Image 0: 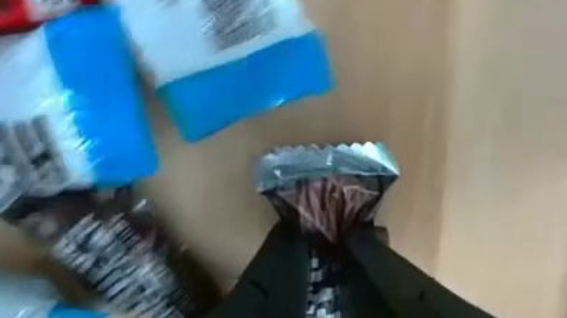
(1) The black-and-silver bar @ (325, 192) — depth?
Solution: 0.095 metres.
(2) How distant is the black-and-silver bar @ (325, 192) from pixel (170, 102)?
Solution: 0.035 metres.
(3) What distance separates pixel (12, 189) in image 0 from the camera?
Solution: 0.091 metres.
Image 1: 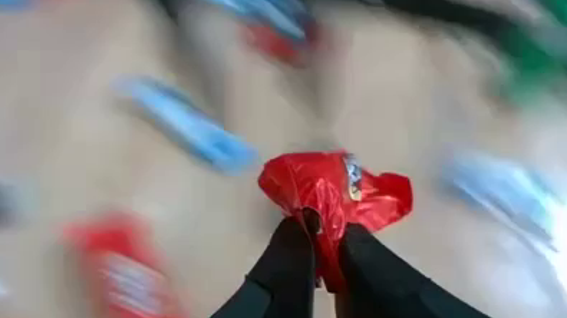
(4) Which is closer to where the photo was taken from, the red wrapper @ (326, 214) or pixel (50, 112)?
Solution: The red wrapper @ (326, 214).
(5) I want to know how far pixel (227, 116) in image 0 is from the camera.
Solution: 0.092 metres.
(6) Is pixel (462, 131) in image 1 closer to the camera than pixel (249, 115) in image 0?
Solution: No.
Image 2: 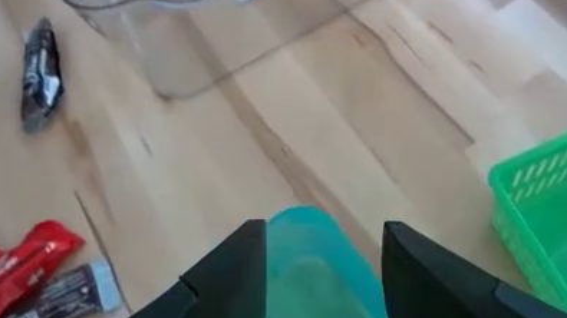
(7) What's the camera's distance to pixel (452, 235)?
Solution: 0.265 metres.
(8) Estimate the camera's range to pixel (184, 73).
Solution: 0.335 metres.
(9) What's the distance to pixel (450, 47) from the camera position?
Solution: 0.314 metres.
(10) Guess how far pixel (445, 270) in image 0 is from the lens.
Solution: 0.114 metres.
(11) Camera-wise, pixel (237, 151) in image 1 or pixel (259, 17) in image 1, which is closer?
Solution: Pixel (237, 151) in image 1.
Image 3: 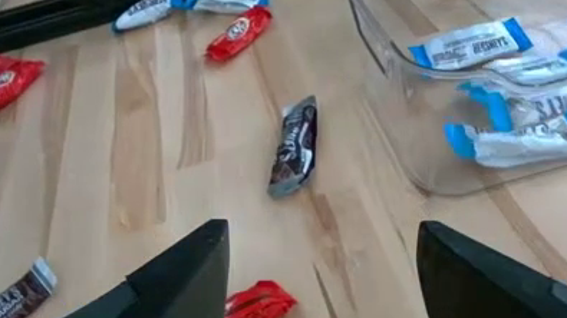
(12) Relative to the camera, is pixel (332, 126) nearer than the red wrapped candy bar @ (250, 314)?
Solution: No.
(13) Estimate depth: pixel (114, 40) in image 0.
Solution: 0.084 metres.
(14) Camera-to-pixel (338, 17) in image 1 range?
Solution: 0.517 metres.
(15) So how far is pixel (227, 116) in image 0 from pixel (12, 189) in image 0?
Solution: 0.044 metres.
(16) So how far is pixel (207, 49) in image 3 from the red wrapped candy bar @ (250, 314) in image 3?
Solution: 0.286 metres.
